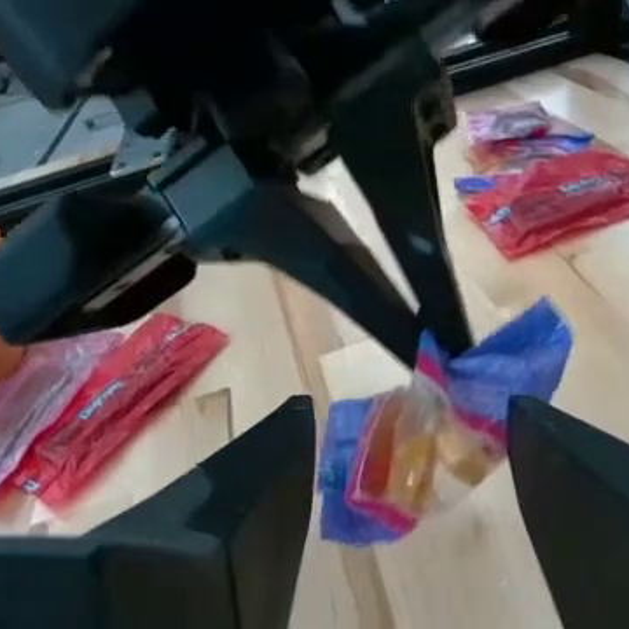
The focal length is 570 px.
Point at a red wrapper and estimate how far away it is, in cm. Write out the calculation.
Position in the image: (165, 355)
Edge pixels: (27, 490), (191, 324)
Size in the image = √((191 − 27)² + (490 − 324)²) = 233 px
True size ≈ 10.6 cm
Depth = focal length × true size / size in the image = 570 × 10.6 / 233 = 25.9 cm
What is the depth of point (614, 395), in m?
0.213
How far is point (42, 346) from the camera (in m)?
0.318
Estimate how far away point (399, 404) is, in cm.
13.3
